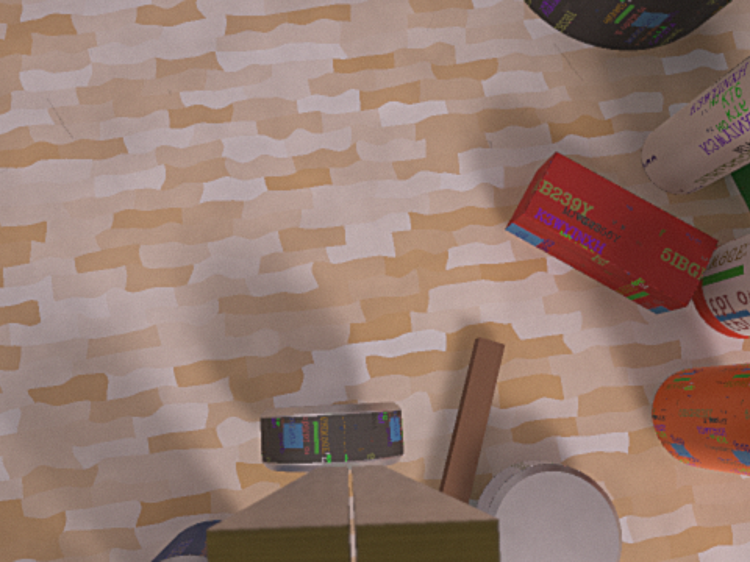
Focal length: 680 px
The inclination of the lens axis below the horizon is 78 degrees.
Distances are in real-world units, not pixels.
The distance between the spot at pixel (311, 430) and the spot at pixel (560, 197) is 22.2 cm.
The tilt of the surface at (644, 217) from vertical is 90 degrees.
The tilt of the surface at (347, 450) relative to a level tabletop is 9 degrees.
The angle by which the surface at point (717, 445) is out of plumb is 0 degrees.
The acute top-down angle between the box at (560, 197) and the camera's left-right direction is 29 degrees.
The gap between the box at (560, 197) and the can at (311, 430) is 14.7 cm.
